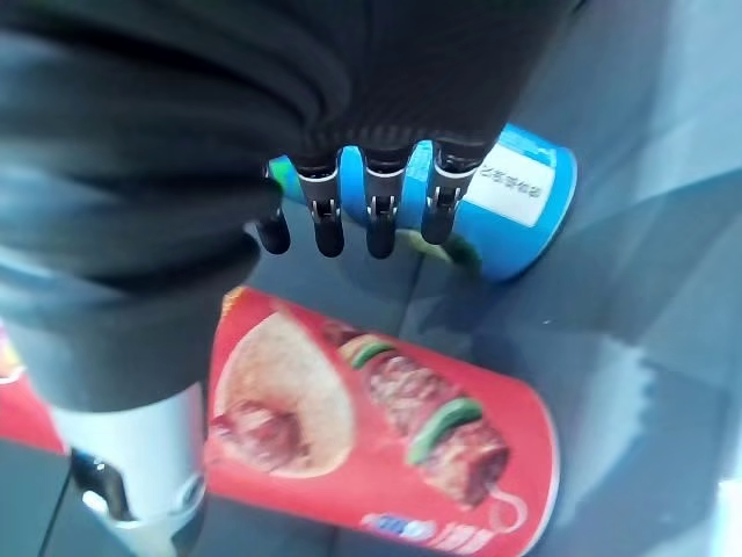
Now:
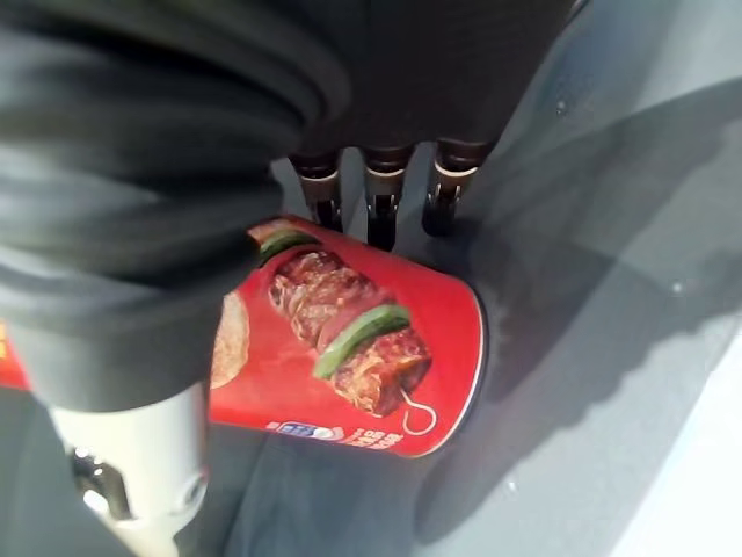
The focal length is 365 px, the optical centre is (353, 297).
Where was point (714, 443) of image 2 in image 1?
out of view
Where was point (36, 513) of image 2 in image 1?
out of view
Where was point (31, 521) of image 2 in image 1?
out of view
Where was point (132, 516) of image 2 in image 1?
on the gripper
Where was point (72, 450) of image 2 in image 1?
on the gripper
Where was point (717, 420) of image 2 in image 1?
out of view
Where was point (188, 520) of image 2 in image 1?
on the gripper
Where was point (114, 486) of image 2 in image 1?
on the gripper
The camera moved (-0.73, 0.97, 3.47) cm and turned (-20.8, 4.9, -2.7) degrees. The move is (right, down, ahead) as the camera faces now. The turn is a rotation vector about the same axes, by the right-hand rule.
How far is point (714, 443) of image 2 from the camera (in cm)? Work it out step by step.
Match in image 1: out of view, so can't triangulate
Depth by eye ~ 6.1 cm
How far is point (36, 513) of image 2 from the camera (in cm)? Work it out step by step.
Match in image 1: out of view, so can't triangulate
Depth by eye ~ 28.8 cm
